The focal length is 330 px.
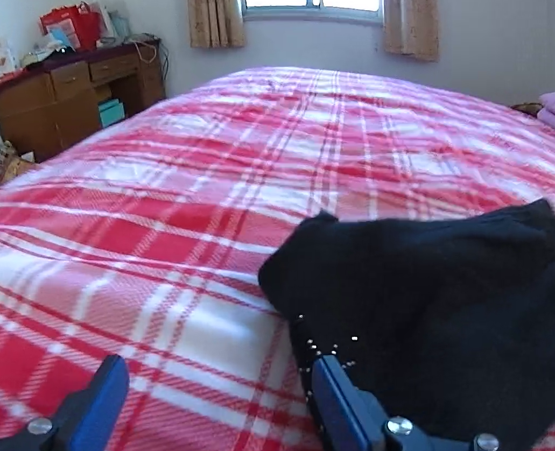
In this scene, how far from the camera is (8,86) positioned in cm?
119.6

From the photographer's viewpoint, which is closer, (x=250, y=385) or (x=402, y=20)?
(x=250, y=385)

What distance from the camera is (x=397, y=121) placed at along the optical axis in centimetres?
57.7

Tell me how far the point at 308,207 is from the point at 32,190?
285 millimetres

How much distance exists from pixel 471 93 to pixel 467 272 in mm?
2290

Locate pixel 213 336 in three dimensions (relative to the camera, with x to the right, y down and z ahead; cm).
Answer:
(-3.1, 5.5, 15.5)

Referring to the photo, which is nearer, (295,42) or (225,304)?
(225,304)

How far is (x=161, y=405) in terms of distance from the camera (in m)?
0.122

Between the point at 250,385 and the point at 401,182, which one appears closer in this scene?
the point at 250,385

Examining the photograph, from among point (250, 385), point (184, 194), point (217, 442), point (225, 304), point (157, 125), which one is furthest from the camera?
point (157, 125)

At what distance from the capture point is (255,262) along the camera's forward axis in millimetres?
210

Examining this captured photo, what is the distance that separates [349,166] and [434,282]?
0.232 meters

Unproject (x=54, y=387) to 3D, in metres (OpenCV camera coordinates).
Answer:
(-0.104, 0.075, 0.116)

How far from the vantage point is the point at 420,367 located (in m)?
0.127

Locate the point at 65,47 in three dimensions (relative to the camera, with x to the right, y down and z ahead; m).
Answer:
(-1.127, -1.096, 1.415)

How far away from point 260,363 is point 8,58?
1978mm

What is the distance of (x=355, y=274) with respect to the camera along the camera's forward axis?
15.9 cm

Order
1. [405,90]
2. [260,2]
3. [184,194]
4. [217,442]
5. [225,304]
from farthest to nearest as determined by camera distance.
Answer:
1. [260,2]
2. [405,90]
3. [184,194]
4. [225,304]
5. [217,442]

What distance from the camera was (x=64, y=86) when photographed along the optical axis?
1282mm

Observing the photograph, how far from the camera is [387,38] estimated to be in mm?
1756

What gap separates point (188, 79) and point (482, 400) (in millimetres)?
2487

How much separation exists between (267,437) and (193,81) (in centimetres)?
244.8

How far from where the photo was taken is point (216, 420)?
0.399 feet
